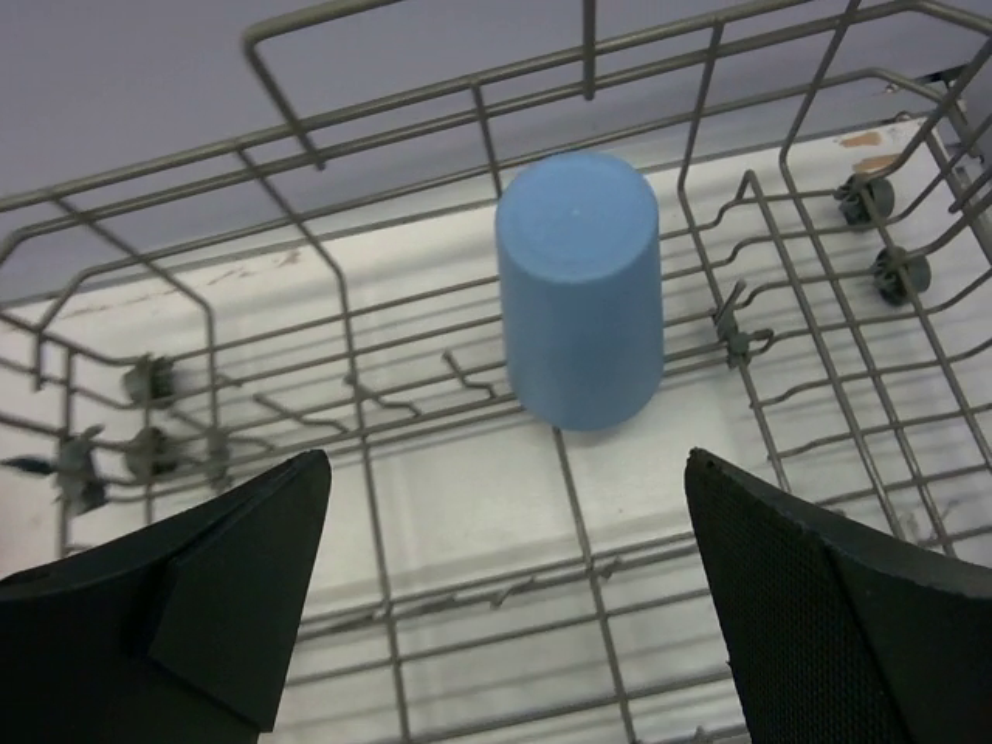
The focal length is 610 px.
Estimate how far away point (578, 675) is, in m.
0.329
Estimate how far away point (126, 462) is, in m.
0.360
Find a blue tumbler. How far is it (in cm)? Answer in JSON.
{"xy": [577, 217], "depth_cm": 22.4}
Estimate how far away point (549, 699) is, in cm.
32.7
